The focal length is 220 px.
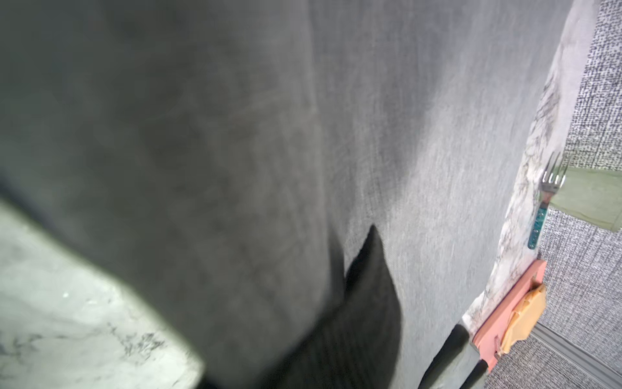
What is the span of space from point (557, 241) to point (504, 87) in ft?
1.836

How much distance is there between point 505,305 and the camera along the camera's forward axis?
1.704 ft

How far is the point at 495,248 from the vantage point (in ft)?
1.174

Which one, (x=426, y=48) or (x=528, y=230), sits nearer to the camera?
(x=426, y=48)

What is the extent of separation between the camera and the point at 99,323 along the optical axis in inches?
4.31

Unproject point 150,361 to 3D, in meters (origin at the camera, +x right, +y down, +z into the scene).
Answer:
(-0.100, 0.092, 0.130)

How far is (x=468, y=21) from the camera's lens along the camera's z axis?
125 mm

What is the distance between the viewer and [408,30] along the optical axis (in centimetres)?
10.9

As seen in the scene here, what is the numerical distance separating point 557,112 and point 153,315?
1.612 ft

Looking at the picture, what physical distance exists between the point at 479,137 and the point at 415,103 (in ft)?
0.319

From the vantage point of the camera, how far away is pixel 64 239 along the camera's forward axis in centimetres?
9.0

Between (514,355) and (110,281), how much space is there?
42.55 inches

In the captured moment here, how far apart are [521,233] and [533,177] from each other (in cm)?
12.4

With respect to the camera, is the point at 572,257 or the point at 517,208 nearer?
the point at 517,208

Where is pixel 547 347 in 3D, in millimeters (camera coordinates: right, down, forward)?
(753, 459, 706)

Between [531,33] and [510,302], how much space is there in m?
0.583

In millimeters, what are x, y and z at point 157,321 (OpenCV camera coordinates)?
(-90, 66, 123)

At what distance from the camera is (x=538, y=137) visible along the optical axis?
298mm

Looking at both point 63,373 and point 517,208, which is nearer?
point 63,373

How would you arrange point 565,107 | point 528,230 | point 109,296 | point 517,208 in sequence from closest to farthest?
point 109,296, point 565,107, point 517,208, point 528,230

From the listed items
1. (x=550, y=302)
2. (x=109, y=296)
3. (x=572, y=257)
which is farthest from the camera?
(x=550, y=302)

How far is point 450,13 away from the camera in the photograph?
0.382 ft

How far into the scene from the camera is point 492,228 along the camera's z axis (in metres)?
0.312
